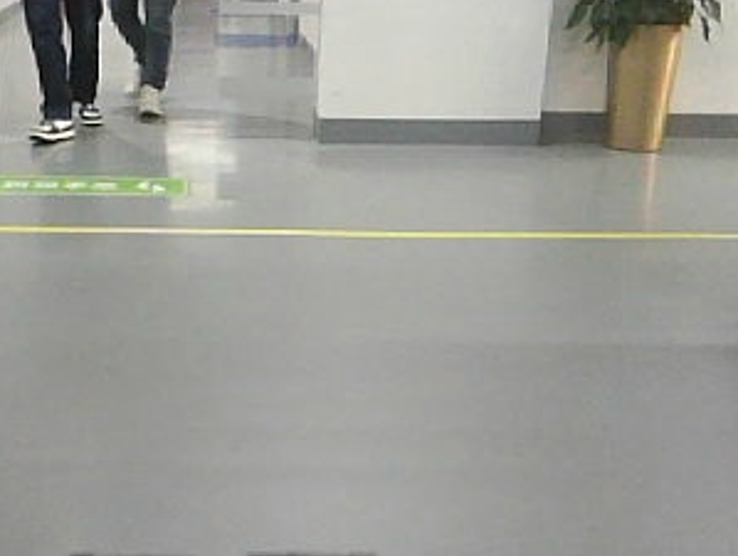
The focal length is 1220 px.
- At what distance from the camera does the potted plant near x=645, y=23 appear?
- around 192.7 inches
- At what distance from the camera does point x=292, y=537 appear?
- around 76.2 inches
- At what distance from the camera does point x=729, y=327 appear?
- around 119.7 inches
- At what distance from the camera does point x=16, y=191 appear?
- around 157.3 inches
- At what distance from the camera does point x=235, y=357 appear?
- around 104.8 inches
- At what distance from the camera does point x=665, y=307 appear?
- around 124.4 inches
